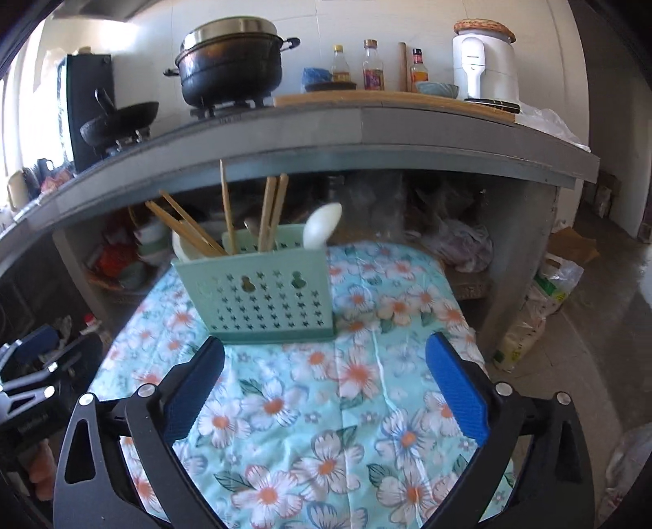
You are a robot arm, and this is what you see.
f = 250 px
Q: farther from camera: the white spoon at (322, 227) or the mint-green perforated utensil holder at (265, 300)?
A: The mint-green perforated utensil holder, it's more distant.
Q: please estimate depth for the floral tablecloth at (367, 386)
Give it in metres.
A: Approximately 0.255 m.
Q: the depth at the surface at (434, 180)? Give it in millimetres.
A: The camera is 660 mm from the surface at (434, 180).
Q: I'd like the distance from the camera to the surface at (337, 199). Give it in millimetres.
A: About 627 mm.
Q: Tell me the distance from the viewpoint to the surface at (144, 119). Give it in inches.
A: That's 20.7 in.
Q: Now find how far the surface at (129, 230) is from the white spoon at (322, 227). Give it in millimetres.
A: 1016 mm or so.
